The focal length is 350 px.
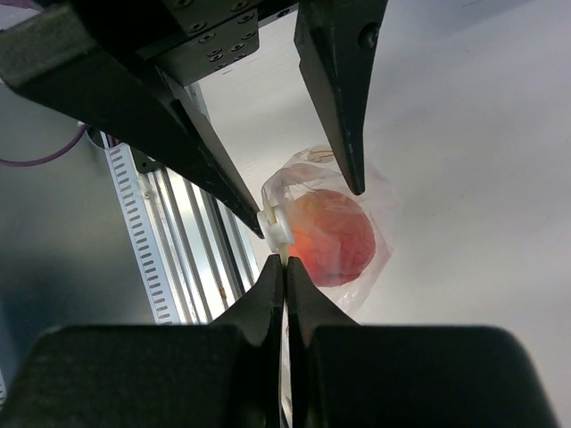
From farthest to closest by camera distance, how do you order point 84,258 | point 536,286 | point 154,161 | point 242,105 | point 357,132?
point 84,258 > point 154,161 > point 242,105 > point 536,286 > point 357,132

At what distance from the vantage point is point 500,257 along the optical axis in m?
0.35

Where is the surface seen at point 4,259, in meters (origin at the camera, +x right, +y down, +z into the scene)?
(-0.469, 0.069, 0.568)

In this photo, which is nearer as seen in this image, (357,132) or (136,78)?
(136,78)

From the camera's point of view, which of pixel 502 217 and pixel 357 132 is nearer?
pixel 357 132

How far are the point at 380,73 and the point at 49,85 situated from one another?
14.40 inches

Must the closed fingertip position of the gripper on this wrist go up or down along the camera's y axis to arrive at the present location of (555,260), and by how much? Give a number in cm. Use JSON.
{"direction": "down", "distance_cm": 2.3}

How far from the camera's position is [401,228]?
0.38 meters

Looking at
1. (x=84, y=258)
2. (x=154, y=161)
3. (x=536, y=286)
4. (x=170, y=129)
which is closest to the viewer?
(x=170, y=129)

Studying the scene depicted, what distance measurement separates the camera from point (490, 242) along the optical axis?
14.07 inches

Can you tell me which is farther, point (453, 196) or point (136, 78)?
point (453, 196)

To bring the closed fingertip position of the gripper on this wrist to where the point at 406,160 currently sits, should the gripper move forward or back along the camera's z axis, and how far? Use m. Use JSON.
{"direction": "forward", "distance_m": 0.229}

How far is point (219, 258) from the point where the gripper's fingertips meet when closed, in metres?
0.32

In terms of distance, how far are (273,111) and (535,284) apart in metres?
0.34

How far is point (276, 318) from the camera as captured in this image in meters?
0.08

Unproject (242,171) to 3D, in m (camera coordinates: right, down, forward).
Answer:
(-0.058, -0.058, 0.436)

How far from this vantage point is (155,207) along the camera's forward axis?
18.73 inches

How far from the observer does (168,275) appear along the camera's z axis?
0.47 m

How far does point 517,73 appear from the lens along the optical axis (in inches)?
13.53

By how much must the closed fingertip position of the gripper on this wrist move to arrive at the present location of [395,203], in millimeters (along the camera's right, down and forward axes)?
(119, -35, 234)

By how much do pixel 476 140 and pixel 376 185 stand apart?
11.1cm

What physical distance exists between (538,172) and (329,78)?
0.32m

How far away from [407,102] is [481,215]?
0.465 feet

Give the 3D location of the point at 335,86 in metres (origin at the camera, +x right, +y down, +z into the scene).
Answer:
(0.016, -0.045, 0.119)

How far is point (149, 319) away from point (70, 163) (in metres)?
0.26

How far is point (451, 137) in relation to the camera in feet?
1.19

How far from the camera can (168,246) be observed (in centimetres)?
47.3
